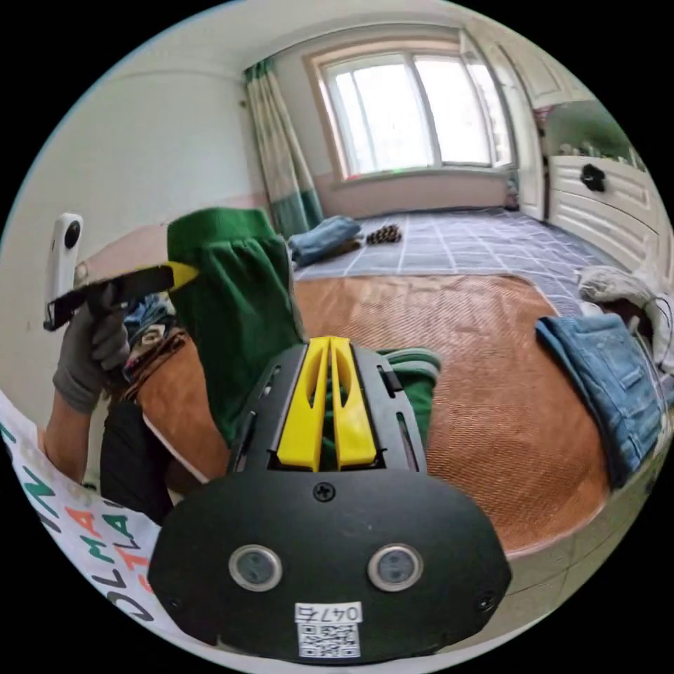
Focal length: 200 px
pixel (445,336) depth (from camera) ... 40.6 cm
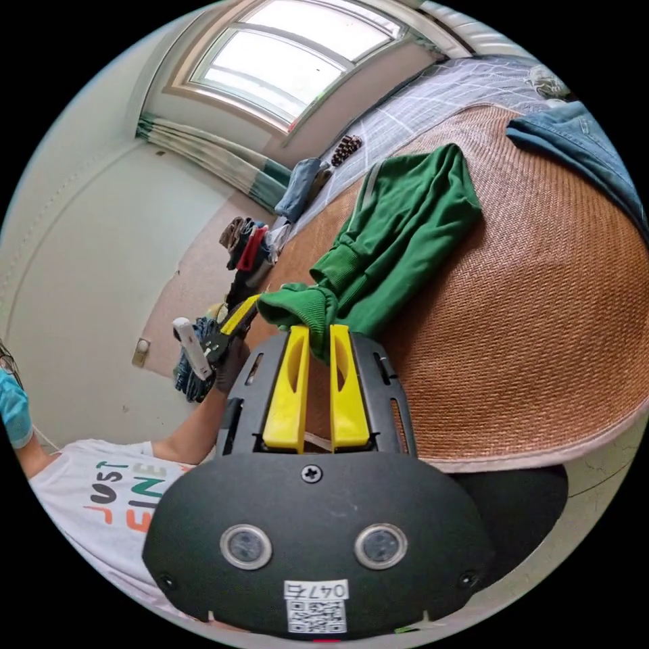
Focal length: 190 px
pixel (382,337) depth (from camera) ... 23.9 cm
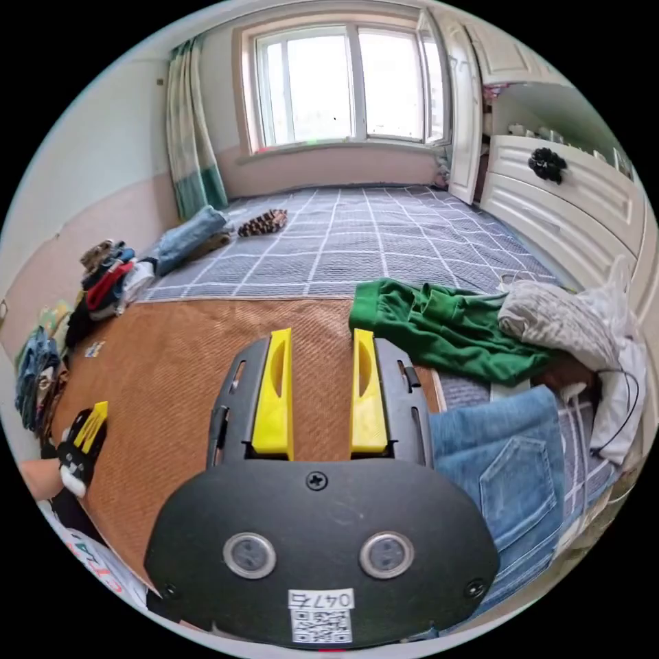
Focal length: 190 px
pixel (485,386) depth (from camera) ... 27.9 cm
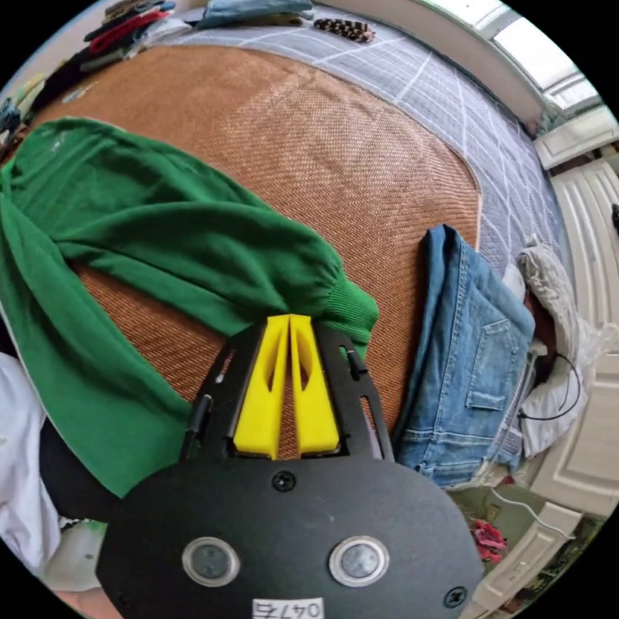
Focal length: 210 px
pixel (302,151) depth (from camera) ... 25.6 cm
